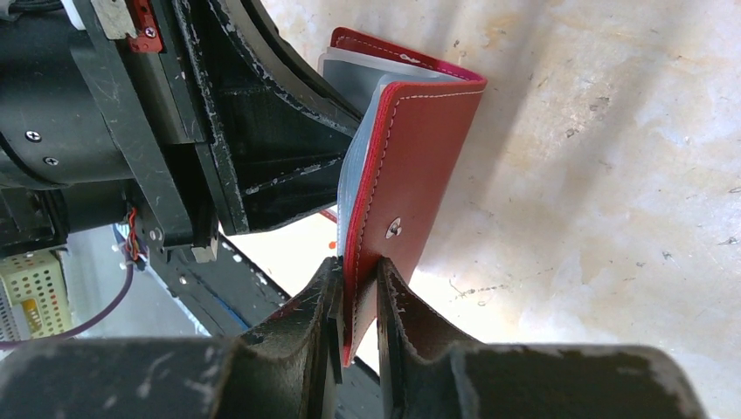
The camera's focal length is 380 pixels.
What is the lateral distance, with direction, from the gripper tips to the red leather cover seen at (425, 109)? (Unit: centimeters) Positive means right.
2.1

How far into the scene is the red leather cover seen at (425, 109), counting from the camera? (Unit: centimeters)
11.4

